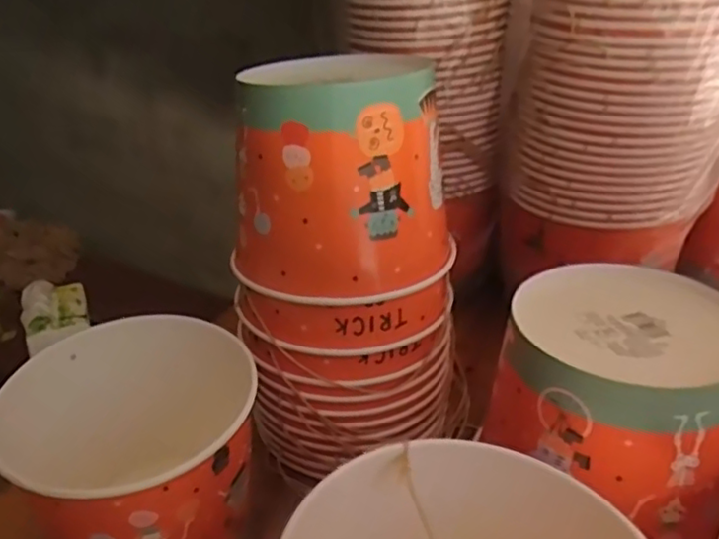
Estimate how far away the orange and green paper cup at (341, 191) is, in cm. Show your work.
Edge pixels: (341, 54), (341, 298)
True size ≈ 16.6 cm
Size in the image = 298 − 54 = 244 px
Focal length ≈ 640 px
Depth = focal length × true size / size in the image = 640 × 16.6 / 244 = 43.5 cm
